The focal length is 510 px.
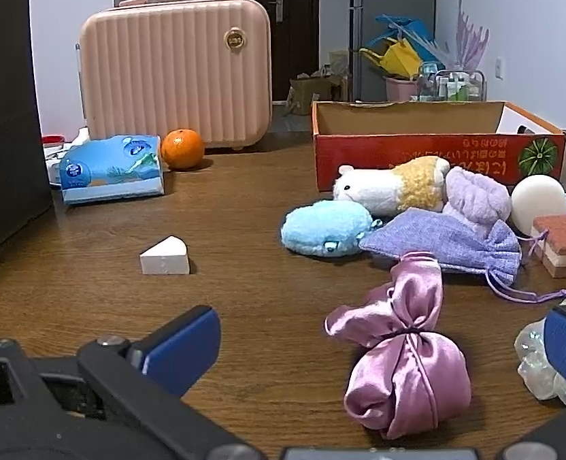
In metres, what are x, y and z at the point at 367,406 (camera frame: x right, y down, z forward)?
(0.041, 0.093, 0.254)

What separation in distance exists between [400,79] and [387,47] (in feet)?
0.891

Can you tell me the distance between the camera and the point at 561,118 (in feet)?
4.878

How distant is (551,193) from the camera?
1.487 feet

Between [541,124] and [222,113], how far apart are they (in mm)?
479

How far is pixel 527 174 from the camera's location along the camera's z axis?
60.2 centimetres

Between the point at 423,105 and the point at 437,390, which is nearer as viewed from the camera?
the point at 437,390

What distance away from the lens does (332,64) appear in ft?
15.939

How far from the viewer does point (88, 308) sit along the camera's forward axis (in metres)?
0.409

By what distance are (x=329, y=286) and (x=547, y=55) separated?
1.568 meters

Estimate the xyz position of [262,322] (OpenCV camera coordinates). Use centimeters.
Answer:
(-1.7, 7.0, 38.6)

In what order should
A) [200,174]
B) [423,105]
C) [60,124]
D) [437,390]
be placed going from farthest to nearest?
1. [60,124]
2. [423,105]
3. [200,174]
4. [437,390]

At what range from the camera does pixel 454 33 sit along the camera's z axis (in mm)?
2648

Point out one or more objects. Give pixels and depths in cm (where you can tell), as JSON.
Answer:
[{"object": "pink satin pouch", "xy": [407, 356], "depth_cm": 25.9}, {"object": "open red cardboard box", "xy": [438, 145], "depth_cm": 59.0}, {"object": "lilac headband", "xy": [479, 196], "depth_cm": 44.7}, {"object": "purple drawstring bag", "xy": [448, 240], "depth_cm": 40.9}, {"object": "blue plush", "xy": [326, 228], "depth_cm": 45.7}, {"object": "iridescent scrunchie", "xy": [533, 352]}]

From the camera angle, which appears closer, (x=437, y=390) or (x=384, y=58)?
(x=437, y=390)

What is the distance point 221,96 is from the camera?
762 millimetres

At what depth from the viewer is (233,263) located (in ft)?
1.550

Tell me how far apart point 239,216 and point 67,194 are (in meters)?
0.234
